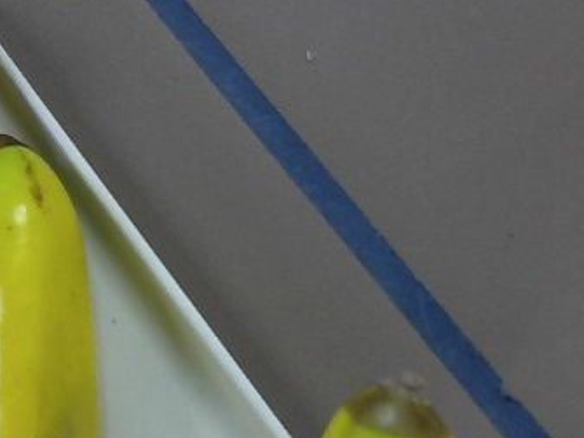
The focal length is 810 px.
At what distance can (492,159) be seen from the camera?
234 millimetres

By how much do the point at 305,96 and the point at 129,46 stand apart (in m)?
0.055

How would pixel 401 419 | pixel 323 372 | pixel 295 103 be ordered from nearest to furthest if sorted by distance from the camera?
pixel 401 419, pixel 323 372, pixel 295 103

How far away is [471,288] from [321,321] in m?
0.042

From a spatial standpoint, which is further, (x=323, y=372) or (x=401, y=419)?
(x=323, y=372)

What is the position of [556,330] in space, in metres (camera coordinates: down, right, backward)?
(0.030, 0.072, -0.219)

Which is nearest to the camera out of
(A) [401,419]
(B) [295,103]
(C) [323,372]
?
(A) [401,419]

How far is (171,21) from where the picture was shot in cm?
24.5

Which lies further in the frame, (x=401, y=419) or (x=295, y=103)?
(x=295, y=103)

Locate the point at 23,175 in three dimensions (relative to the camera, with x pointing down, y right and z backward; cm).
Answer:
(-1.1, -6.6, -20.1)

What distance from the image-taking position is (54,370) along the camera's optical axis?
18.4 centimetres

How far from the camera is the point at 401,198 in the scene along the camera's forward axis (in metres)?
0.230

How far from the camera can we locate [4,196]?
197mm

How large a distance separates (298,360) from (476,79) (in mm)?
99

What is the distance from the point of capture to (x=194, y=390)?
0.692 ft

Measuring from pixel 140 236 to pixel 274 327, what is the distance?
4.3cm

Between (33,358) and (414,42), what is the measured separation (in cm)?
14.1

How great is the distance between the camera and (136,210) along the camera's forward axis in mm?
227

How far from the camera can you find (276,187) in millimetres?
230

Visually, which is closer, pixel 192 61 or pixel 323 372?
pixel 323 372

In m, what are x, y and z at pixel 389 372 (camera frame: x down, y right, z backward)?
(0.041, 0.026, -0.215)

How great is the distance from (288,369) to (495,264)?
0.064 meters

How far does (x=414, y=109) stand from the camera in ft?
0.780
